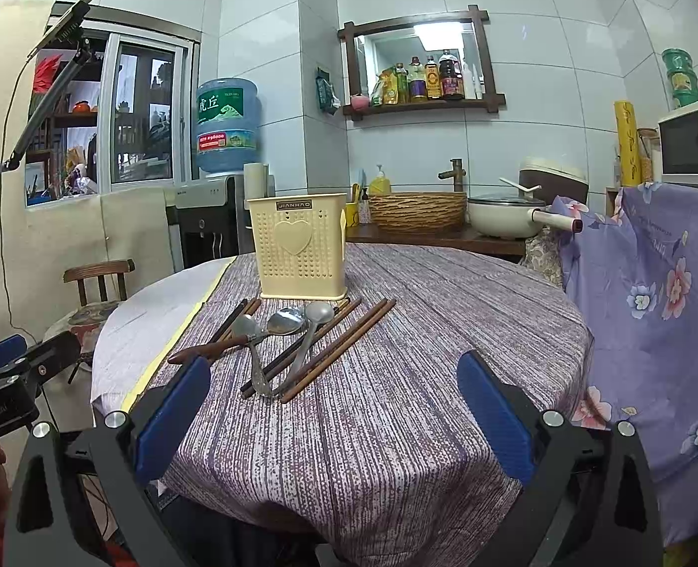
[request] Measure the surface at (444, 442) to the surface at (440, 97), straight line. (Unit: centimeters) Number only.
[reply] 131.7
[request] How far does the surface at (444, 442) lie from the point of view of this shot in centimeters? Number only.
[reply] 17.6
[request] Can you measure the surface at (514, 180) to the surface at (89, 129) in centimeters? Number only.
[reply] 183.0
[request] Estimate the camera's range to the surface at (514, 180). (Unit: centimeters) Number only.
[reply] 114.5
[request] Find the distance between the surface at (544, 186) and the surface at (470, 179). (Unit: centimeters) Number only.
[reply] 38.9
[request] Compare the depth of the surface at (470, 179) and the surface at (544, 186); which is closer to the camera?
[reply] surface at (544, 186)
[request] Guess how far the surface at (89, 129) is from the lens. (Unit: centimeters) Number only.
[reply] 79.2
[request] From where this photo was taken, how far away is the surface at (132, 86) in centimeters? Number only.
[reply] 82.1
